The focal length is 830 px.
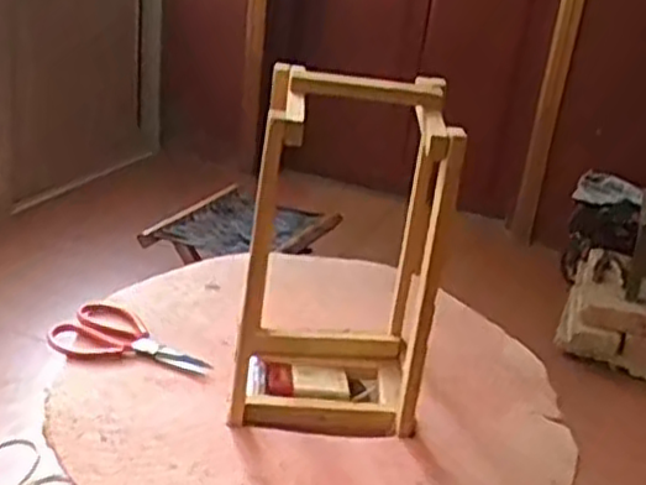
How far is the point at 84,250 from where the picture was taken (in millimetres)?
1949

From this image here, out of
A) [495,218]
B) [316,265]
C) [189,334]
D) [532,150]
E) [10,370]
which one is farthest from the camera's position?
[495,218]

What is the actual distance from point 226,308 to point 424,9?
1.25 meters

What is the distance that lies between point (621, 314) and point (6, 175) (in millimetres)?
1428

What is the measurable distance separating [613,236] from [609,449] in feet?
1.63

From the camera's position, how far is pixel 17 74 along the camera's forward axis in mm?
1947

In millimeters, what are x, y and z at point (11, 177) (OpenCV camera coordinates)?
(-739, -154, 2003)

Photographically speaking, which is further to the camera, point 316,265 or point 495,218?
point 495,218

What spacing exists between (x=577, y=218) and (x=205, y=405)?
135.5 cm

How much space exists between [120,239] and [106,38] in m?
0.55

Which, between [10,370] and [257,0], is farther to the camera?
[257,0]

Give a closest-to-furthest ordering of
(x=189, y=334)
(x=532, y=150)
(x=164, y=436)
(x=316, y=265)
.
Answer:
(x=164, y=436) < (x=189, y=334) < (x=316, y=265) < (x=532, y=150)

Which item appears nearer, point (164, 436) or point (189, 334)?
point (164, 436)

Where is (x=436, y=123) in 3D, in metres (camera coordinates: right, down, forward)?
(0.101, -0.106, 0.735)

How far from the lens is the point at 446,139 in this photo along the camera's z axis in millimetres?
701

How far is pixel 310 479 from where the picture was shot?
0.77 meters

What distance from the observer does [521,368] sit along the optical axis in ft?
3.22

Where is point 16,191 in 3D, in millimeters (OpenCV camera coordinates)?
(-730, -122, 2009)

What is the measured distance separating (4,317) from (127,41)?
0.88 m

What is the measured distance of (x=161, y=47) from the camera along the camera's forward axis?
228.3 cm

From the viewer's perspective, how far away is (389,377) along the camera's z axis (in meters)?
0.95

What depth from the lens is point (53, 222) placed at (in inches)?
83.64

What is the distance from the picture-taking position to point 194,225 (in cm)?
147.8
